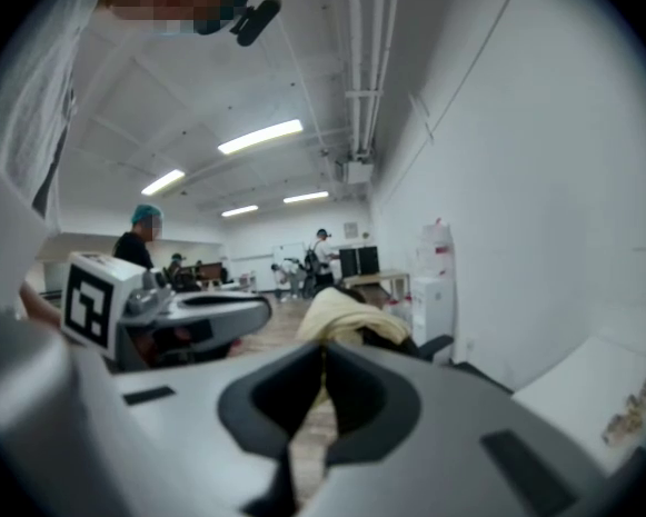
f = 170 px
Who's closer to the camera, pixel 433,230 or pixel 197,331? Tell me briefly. Pixel 197,331 is closest.
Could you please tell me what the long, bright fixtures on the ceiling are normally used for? Lighting the room
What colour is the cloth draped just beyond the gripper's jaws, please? Pale yellow
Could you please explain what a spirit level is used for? A spirit level is used to check whether a surface is perfectly horizontal or vertical.
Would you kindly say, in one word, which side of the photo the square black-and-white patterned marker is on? Left
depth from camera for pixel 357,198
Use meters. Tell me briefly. Looks like 5.59 m.
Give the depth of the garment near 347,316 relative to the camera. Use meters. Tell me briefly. Its depth is about 0.27 m.
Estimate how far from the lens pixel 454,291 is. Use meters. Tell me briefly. 1.22 m or so.
